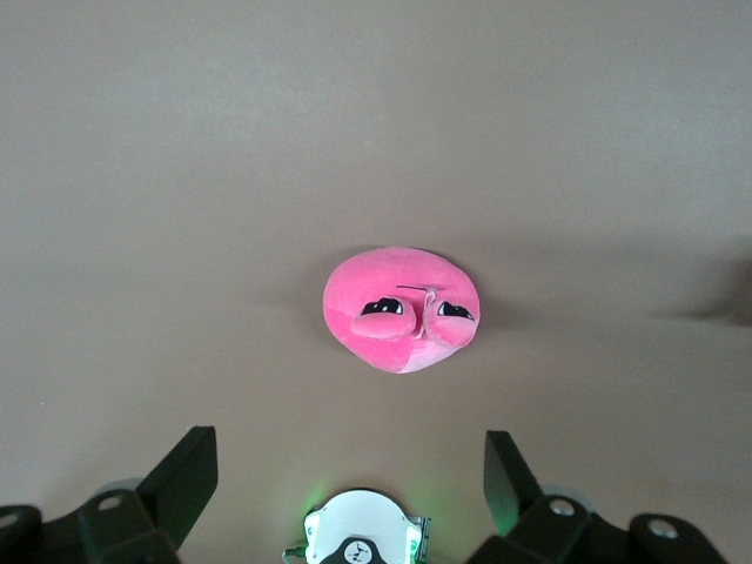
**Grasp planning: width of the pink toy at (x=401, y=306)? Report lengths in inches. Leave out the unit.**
6.9

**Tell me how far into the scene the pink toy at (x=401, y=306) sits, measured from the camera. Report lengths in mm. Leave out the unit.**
448

